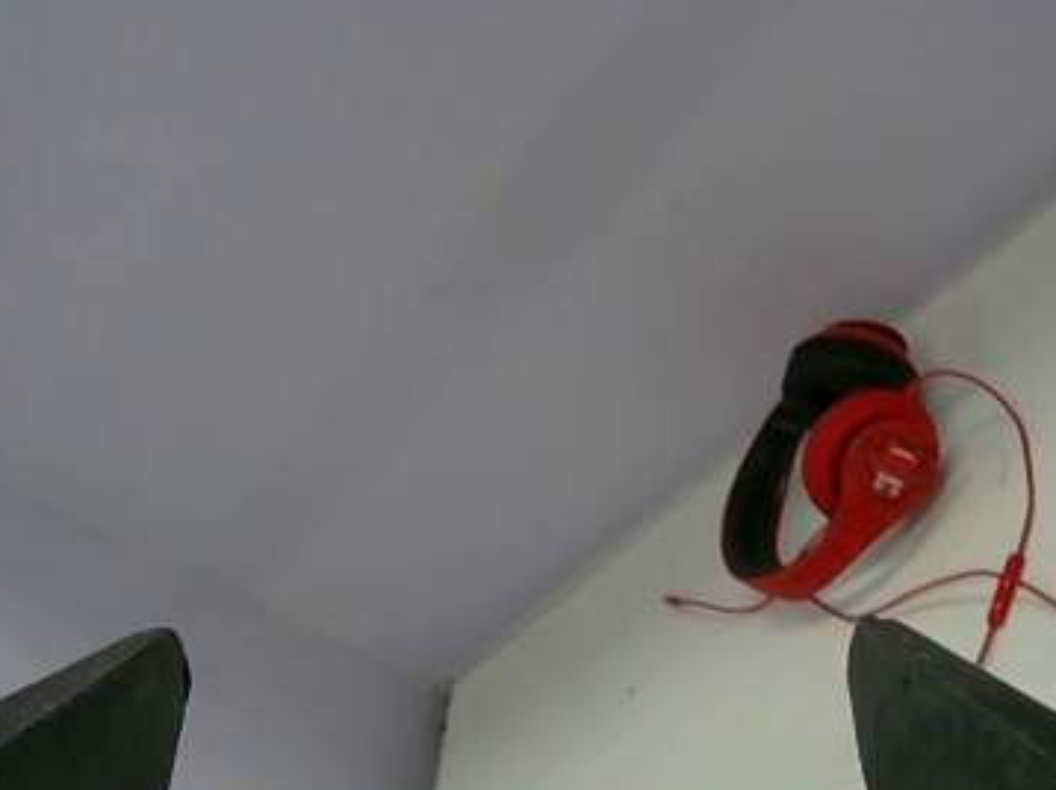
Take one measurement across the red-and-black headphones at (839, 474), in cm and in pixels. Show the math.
Actual size ~ 18.0 cm
Edges: (783, 596), (902, 339)
Size in the image = sqrt((902 - 783)**2 + (596 - 339)**2) = 283 px
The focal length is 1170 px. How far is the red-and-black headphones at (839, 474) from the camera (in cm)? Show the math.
Depth = focal length * actual size / size in the image = 1170 * 18.0 / 283 = 74.4 cm
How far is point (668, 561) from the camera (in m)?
0.953
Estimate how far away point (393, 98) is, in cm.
76.4
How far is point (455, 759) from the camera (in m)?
1.104
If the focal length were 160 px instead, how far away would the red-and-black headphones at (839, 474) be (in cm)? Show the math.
Depth = focal length * actual size / size in the image = 160 * 18.0 / 283 = 10.2 cm
